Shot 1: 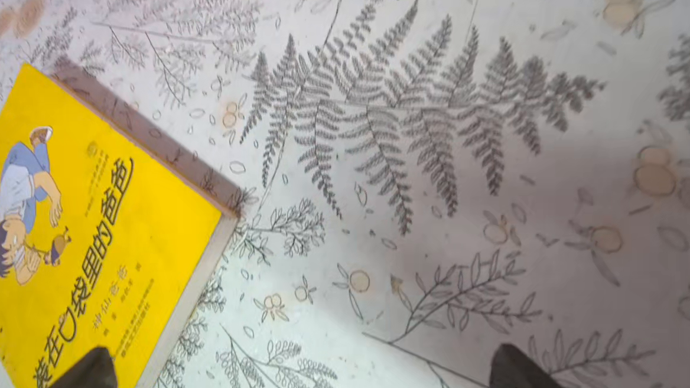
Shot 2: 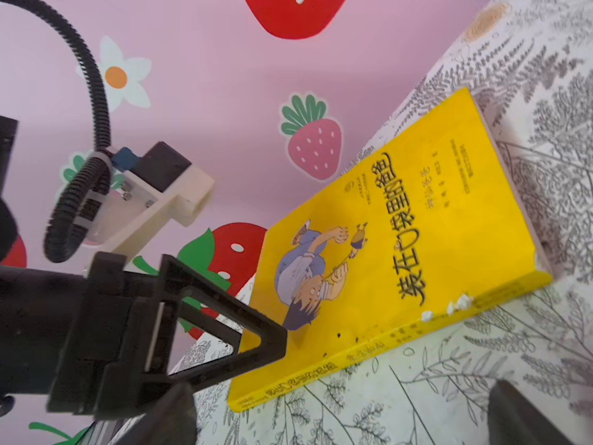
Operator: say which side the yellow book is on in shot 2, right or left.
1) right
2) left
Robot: 1
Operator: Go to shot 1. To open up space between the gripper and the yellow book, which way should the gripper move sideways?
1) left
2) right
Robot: 2
